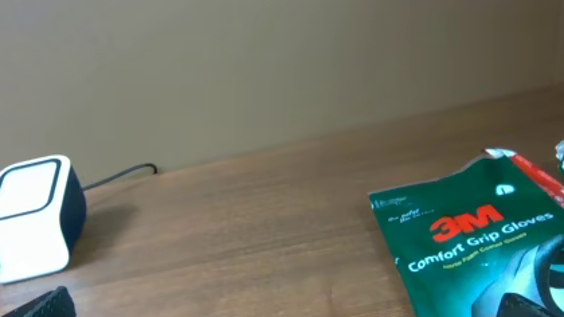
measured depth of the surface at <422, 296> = 12 inches
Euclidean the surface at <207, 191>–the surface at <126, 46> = 8 inches
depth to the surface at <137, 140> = 24 inches
